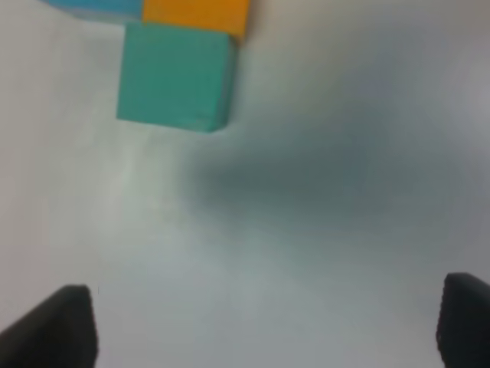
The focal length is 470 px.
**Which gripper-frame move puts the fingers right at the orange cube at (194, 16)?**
Roughly 1.9 cm to the left, 6.4 cm up and 8.7 cm forward.

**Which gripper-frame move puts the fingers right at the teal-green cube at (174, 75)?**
Roughly 2.7 cm to the left, 4.3 cm up and 8.2 cm forward.

